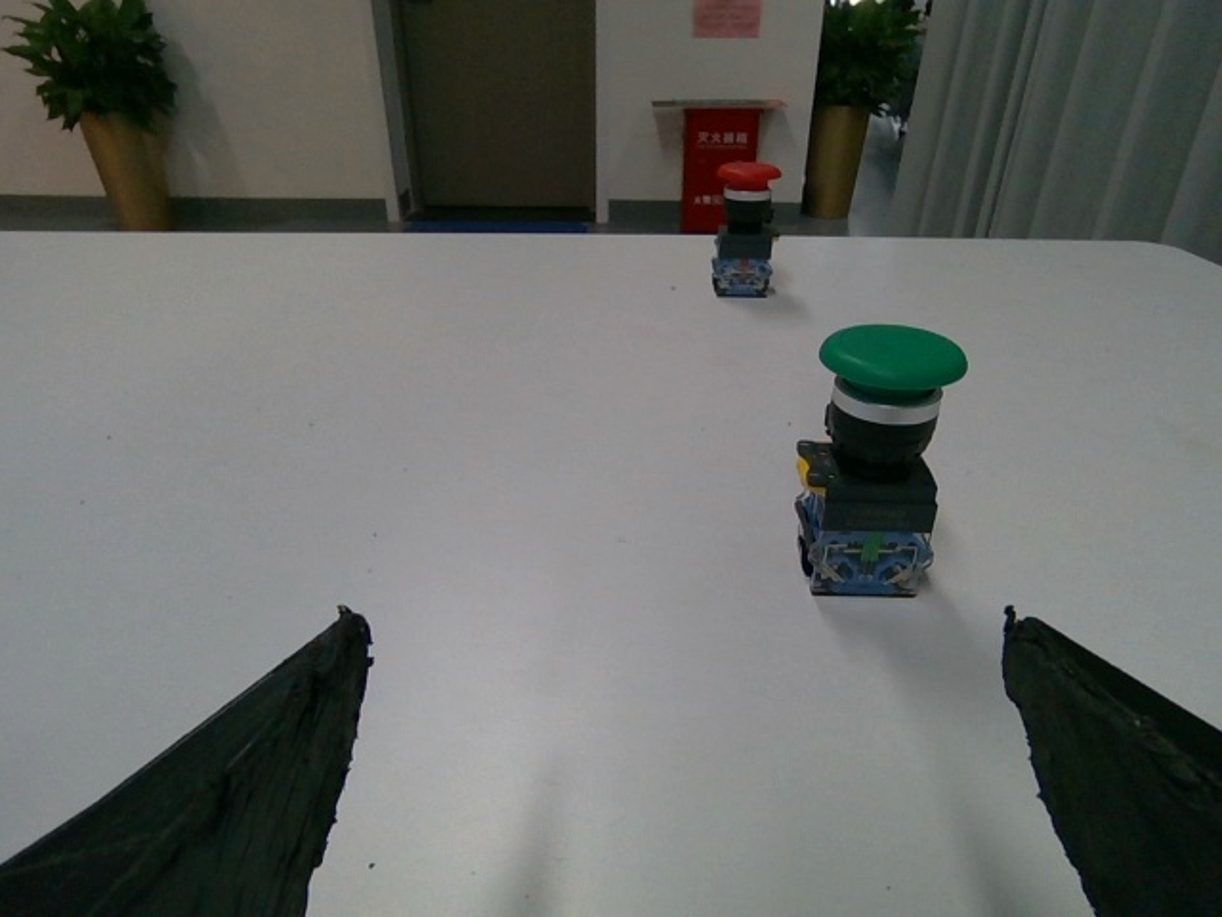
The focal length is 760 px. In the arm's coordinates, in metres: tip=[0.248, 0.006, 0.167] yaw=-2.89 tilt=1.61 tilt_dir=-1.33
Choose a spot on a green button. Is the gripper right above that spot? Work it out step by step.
Green button: pixel (884, 362)
Where the gripper would land: below the image
Error right in the image: about 0.064 m
Error up in the image: about 0.112 m
Image right, in the arm's axes = (cos(yaw), sin(yaw)) = (cos(-2.89), sin(-2.89)) = (-0.969, -0.249)
Image up, in the arm's axes = (-sin(yaw), cos(yaw)) = (0.249, -0.969)
Move = error right * image right + error up * image up = 0.064 * (-0.969, -0.249) + 0.112 * (0.249, -0.969) = (-0.034, -0.124) m
Target = tip + move = (0.248, 0.006) + (-0.034, -0.124) = (0.214, -0.118) m
Distance to move = sqrt((-0.034)^2 + (-0.124)^2) = 0.129 m
Lined up (within 0.02 m)? 0.129 >= 0.02, so no
